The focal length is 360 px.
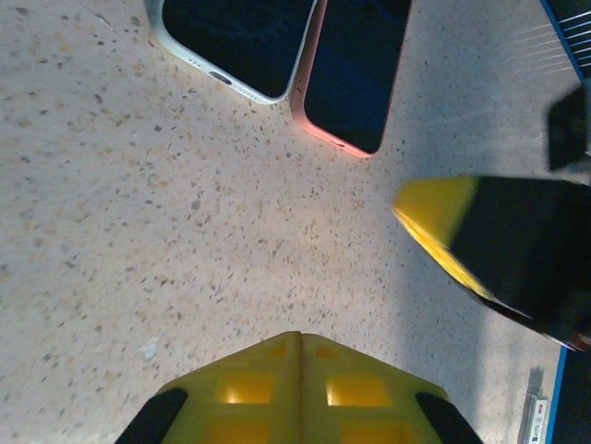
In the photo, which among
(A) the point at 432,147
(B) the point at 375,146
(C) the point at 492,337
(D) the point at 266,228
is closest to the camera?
(D) the point at 266,228

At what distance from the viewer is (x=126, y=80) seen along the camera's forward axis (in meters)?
0.153

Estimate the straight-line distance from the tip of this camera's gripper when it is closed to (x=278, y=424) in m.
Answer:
0.038

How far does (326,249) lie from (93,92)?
15.2 cm

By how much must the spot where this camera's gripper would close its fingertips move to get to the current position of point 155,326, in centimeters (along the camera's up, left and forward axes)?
(-1.5, 6.7, 7.5)

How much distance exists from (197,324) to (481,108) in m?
0.328

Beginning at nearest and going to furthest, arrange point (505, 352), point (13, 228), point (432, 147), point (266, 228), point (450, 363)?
point (13, 228) → point (266, 228) → point (432, 147) → point (450, 363) → point (505, 352)

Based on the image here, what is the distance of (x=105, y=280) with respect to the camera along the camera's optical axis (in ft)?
0.502

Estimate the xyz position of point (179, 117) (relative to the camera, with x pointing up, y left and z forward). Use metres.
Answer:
(0.049, 0.054, 0.168)

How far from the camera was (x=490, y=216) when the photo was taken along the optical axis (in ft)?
0.494

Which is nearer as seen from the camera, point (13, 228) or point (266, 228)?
point (13, 228)

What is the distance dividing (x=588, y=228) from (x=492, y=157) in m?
0.253

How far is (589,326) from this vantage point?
141 millimetres

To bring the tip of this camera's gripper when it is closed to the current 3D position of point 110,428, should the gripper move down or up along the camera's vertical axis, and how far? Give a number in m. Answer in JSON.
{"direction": "down", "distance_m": 0.058}

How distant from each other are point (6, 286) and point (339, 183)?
178 mm

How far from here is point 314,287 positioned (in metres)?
0.228

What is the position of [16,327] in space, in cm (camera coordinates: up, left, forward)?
(-4.0, 10.6, 13.5)

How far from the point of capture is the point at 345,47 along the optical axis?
0.709 ft

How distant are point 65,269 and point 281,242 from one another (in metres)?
0.107

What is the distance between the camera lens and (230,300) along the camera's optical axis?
19.1cm

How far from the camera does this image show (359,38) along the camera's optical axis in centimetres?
22.3

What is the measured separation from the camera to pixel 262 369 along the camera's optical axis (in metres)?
0.071

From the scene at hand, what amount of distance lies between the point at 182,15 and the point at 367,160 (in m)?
0.146

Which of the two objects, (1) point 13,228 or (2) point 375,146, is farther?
(2) point 375,146

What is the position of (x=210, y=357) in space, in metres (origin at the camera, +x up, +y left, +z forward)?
(-0.071, 0.044, 0.187)

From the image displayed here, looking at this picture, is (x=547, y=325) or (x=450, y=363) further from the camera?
(x=450, y=363)

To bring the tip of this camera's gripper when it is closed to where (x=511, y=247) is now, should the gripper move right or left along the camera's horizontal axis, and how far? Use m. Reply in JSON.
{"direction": "right", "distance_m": 0.088}
